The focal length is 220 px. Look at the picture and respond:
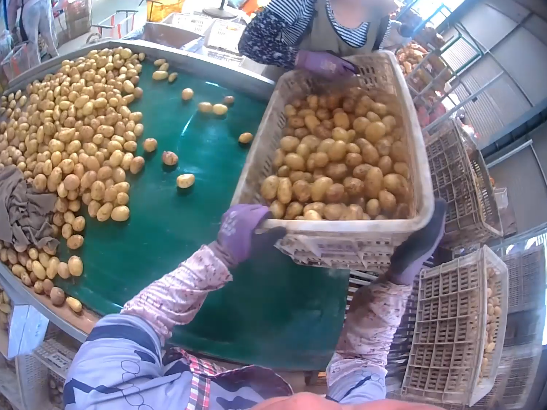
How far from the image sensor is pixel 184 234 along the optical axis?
54.5cm

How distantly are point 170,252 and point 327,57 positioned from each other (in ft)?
2.337

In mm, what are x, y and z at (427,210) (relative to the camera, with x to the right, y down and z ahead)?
(208, 7, 251)

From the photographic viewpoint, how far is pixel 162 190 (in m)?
0.566

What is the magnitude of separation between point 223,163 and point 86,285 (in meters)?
0.537

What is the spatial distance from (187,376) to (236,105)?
0.775 metres

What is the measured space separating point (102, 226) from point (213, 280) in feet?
1.218

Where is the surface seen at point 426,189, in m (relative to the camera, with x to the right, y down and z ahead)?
(0.218, -0.023, 0.264)

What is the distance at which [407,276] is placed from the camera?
0.268 metres

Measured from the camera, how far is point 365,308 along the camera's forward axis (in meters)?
0.328

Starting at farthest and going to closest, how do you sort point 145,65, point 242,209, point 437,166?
point 437,166
point 145,65
point 242,209

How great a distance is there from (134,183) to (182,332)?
16.40 inches

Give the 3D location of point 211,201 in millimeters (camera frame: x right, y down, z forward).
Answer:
(-174, -10, 613)

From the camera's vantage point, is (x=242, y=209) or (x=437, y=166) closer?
(x=242, y=209)

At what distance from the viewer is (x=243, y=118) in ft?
2.373

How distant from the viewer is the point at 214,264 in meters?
0.346

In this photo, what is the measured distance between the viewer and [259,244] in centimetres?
55.9

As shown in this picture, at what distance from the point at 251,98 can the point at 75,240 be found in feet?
2.364

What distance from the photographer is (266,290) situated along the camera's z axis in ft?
1.774

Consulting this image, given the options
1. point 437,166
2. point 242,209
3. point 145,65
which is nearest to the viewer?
point 242,209

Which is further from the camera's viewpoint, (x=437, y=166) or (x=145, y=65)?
(x=437, y=166)

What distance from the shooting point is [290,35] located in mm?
519
